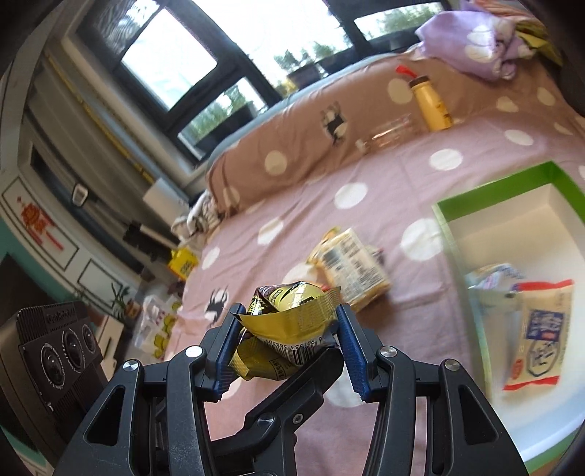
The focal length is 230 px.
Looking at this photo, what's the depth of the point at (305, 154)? approx. 573 millimetres
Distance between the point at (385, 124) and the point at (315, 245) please approx. 359 millimetres
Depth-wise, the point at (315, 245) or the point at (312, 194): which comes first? the point at (315, 245)
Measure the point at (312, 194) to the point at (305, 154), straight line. approx. 151 millimetres
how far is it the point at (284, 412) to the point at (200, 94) approx. 1390 millimetres
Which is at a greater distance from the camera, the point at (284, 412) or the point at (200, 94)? the point at (200, 94)
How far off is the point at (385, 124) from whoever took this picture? approx. 453 millimetres
